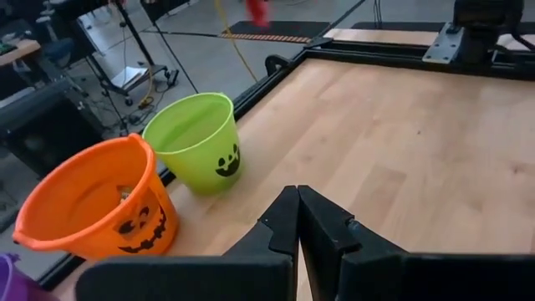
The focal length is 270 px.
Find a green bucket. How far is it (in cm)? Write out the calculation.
Pixel: (190, 133)
Opposite edges: (174, 102), (234, 182)
Size in pixels = sqrt((234 - 174)^2 + (182 - 102)^2) = 100 px
Physical size: about 17.1 cm
Distance = focal length * physical size / size in pixels = 270 * 17.1 / 100 = 46.2 cm
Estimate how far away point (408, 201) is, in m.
0.359
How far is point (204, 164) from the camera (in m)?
0.395
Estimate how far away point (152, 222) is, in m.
0.341
